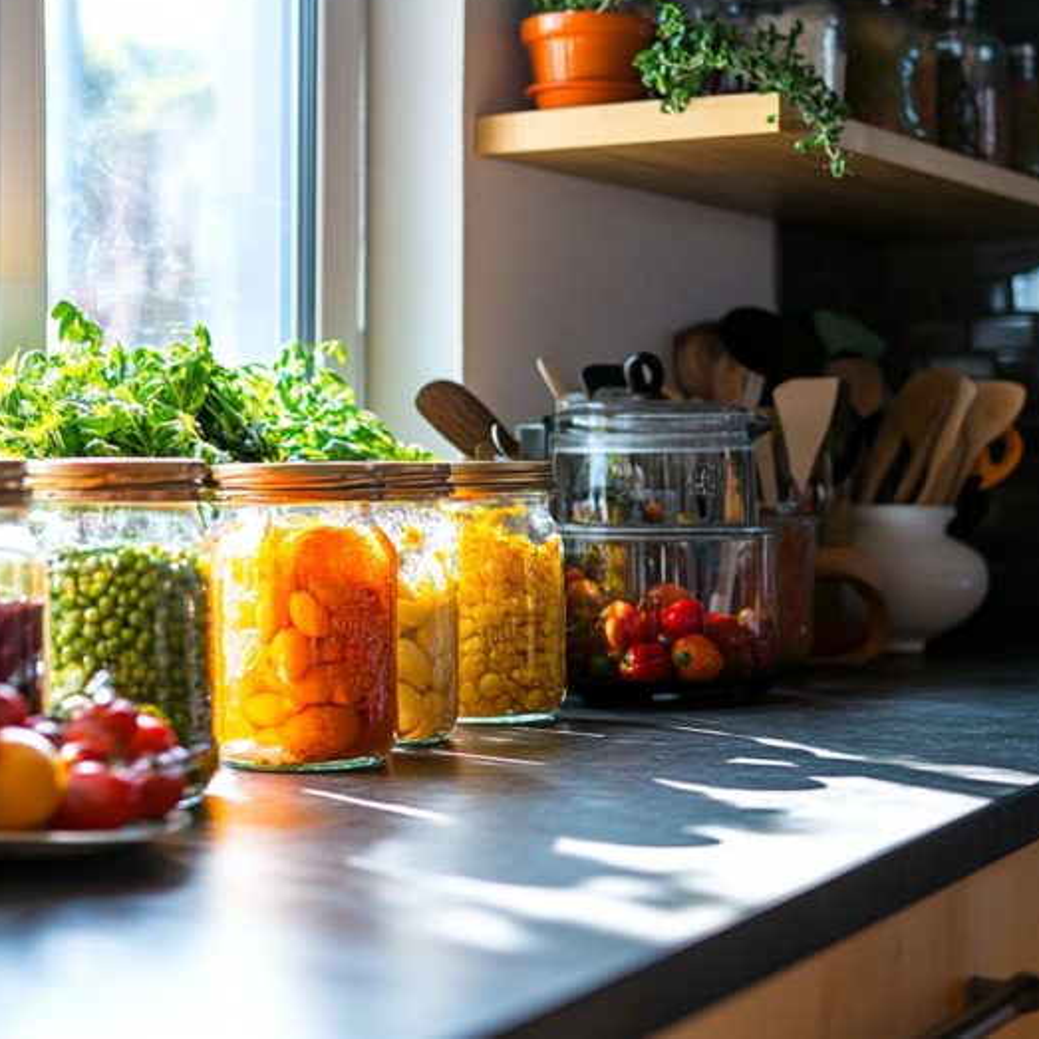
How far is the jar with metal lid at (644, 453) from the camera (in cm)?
187.6
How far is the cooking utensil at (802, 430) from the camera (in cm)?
218.6
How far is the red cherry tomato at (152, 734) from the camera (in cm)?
116.8
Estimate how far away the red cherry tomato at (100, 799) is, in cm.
108.9
